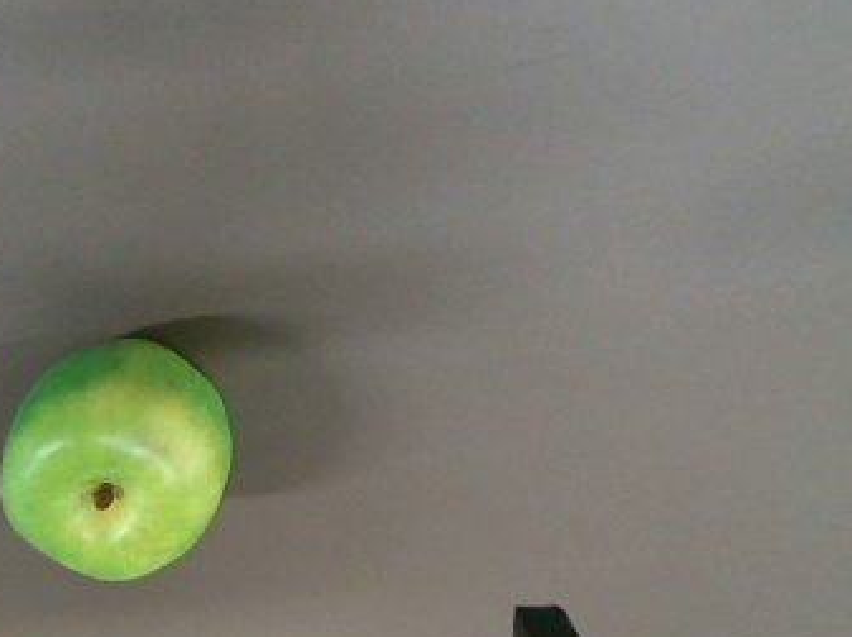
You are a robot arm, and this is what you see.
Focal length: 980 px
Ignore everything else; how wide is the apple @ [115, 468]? It's about 7.4 cm across.
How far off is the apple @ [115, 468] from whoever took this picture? Around 32.2 cm.
